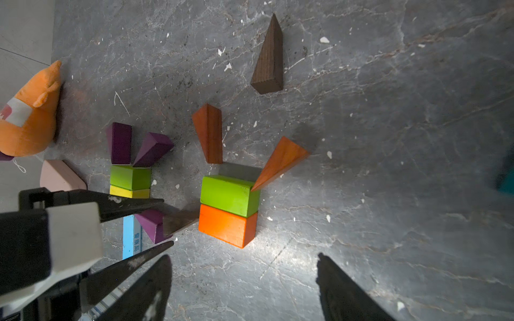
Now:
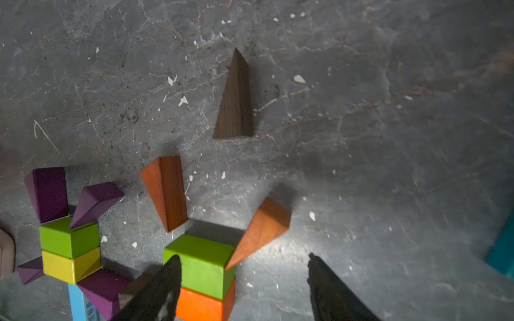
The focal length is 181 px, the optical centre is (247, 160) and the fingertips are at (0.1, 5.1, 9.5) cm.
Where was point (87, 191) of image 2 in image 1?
[149, 135]
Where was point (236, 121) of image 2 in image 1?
[270, 67]
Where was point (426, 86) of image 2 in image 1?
[438, 34]
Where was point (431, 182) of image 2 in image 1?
[443, 118]
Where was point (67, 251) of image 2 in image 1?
[128, 184]
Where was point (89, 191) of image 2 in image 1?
[150, 135]
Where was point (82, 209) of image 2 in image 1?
[143, 149]
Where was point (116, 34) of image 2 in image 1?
[183, 21]
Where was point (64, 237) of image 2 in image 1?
[128, 172]
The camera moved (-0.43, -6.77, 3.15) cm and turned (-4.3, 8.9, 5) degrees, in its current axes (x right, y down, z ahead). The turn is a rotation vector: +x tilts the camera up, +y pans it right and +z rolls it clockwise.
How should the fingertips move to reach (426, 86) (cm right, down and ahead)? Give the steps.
In image 1: (438, 34)
Lens distortion: small
Corrected for the turn = (438, 34) rotated by (4.3, -8.9, -5) degrees = (384, 17)
Shift in y = 17 - 86 = -69 px
Pixels from centre = 17 - 160 = -143 px
Depth = (focal length * move down - pixels from centre * move ahead) / shift = (181 * (-6.77) - (-143) * 3.15) / (-69) = (-1225.37 - (-450.45)) / (-69) = -774.92 / (-69) = 11.2 cm
Right of the camera ≈ 11.1 cm
Down from the camera ≈ -4.3 cm
Offset = (right, down, depth) - fingertips = (11.1, -4.3, 11.2) - (0.1, 5.1, 9.5) = (11.0, -9.4, 1.7) cm
Between the fingers? no
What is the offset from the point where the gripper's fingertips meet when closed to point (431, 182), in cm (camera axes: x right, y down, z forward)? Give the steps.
In image 1: (443, 118)
Lens distortion: small
Corrected for the turn = (443, 118) rotated by (4.3, -8.9, -5) degrees = (389, 96)
Shift in y = 96 - 182 = -86 px
Pixels from centre = 96 - 160 = -64 px
Depth = (focal length * move down - pixels from centre * move ahead) / shift = (181 * (-6.77) - (-64) * 3.15) / (-86) = (-1225.37 - (-201.6)) / (-86) = -1023.77 / (-86) = 11.9 cm
Right of the camera = (x - centre x) * depth / focal length = (431 - 247) * 11.9 / 181 = 12.1 cm
Down from the camera = (y - centre y) * depth / focal length = (182 - 160) * 11.9 / 181 = 1.4 cm
Offset = (right, down, depth) - fingertips = (12.1, 1.4, 11.9) - (0.1, 5.1, 9.5) = (12.0, -3.7, 2.4) cm
Between the fingers? no
